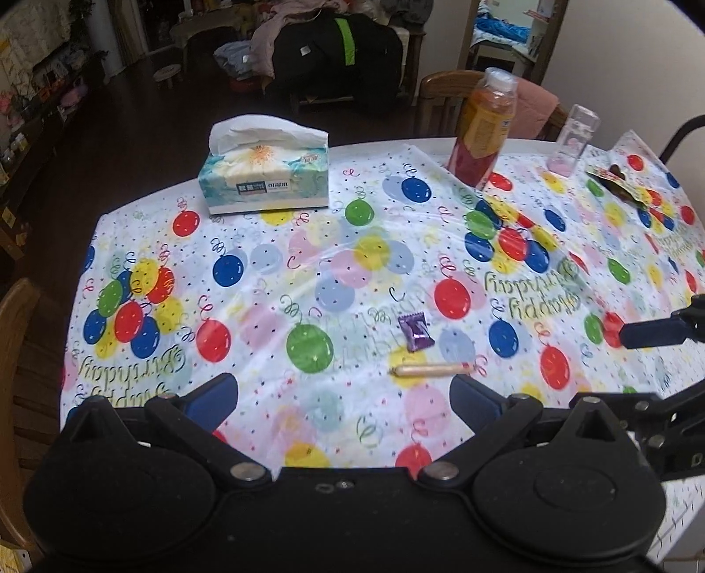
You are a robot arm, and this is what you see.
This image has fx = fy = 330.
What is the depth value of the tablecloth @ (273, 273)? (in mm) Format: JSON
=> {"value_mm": 363}
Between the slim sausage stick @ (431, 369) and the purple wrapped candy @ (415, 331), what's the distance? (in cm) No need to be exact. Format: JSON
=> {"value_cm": 4}
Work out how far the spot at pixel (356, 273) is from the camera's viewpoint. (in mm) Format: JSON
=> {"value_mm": 367}
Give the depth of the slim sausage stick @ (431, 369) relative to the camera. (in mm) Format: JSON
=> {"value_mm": 310}
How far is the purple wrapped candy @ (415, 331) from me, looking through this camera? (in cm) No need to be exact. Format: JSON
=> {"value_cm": 33}
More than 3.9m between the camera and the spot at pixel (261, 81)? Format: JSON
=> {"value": false}
